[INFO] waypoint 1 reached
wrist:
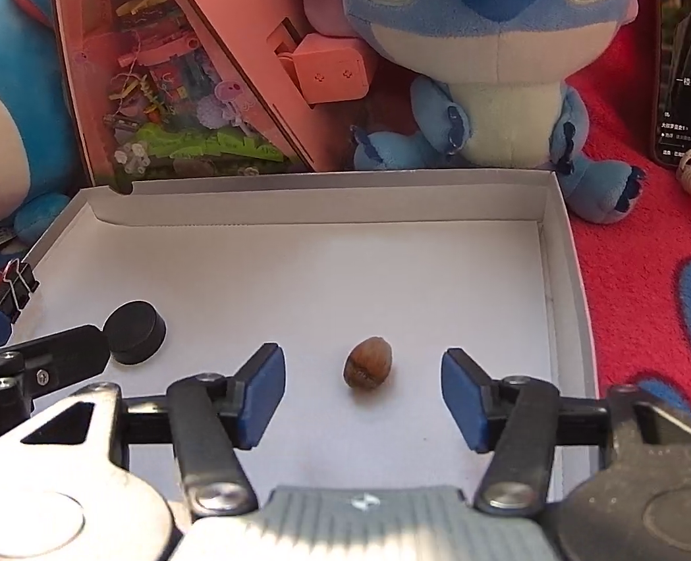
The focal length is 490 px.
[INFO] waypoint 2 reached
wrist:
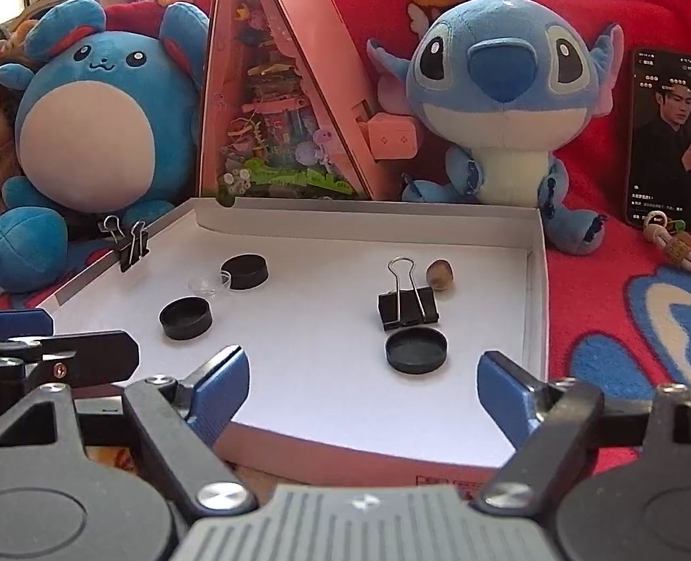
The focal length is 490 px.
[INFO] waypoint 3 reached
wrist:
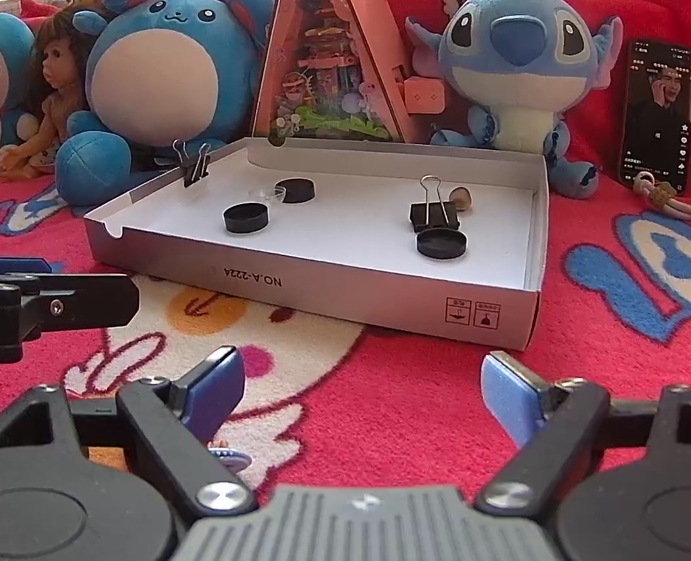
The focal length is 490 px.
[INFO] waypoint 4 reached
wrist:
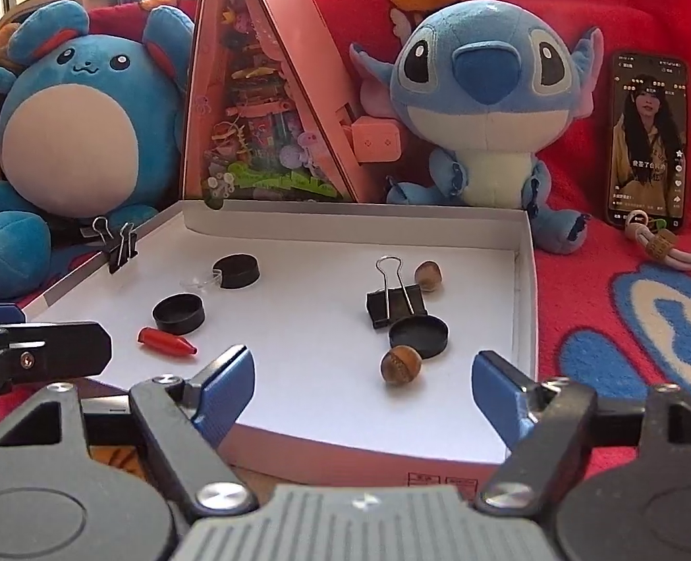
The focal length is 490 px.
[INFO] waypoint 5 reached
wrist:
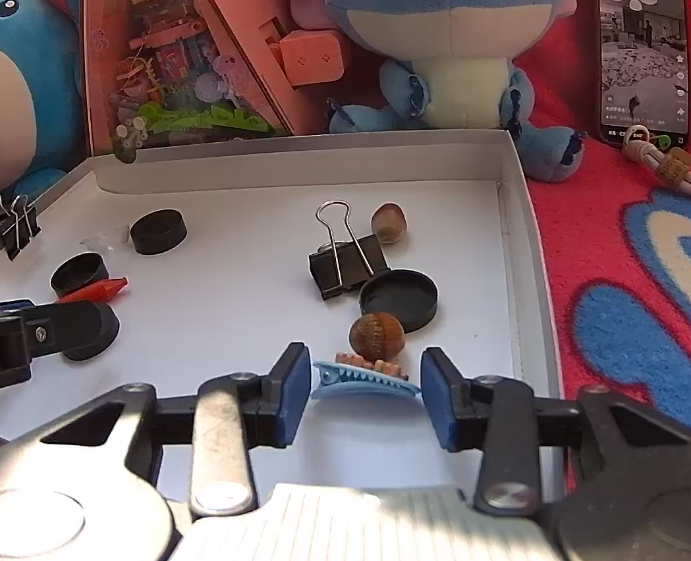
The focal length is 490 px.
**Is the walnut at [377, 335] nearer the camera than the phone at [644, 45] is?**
yep

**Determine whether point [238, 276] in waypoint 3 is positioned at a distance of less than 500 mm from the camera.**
yep

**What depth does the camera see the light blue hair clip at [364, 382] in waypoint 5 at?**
Estimated at 171 mm.

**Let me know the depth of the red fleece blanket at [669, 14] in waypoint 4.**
That's 329 mm.

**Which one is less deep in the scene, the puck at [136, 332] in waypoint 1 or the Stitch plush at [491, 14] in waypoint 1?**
The Stitch plush is nearer the lens.

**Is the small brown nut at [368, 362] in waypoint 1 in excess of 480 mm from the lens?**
nope

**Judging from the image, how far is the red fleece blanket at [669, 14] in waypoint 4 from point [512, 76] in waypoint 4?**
They're about 211 mm apart.

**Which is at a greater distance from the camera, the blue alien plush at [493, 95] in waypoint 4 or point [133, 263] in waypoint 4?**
That's point [133, 263] in waypoint 4.

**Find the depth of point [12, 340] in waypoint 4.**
Estimated at 131 mm.

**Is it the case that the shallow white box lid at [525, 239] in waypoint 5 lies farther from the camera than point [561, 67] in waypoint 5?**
nope

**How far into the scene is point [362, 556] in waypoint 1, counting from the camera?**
The depth is 49 mm.

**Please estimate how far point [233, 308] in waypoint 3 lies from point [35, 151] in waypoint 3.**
The distance is about 495 mm.

